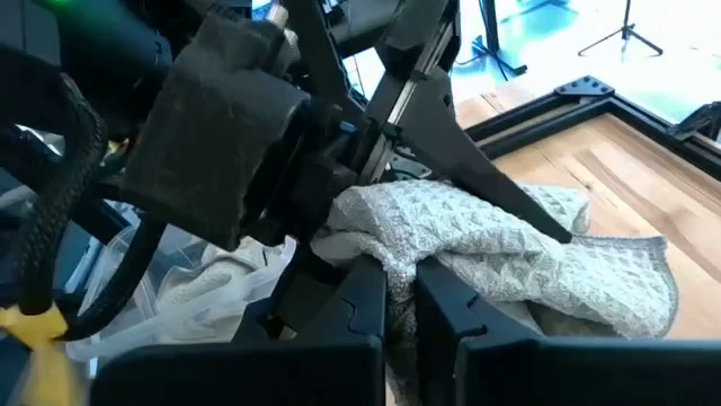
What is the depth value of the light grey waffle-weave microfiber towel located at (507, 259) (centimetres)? 11.2 cm
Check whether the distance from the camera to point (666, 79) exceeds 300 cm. No
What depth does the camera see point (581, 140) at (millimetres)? 530 mm
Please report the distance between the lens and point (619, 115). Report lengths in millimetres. 532 mm
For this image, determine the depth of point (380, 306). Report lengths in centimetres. 7.0 cm
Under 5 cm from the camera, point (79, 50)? No
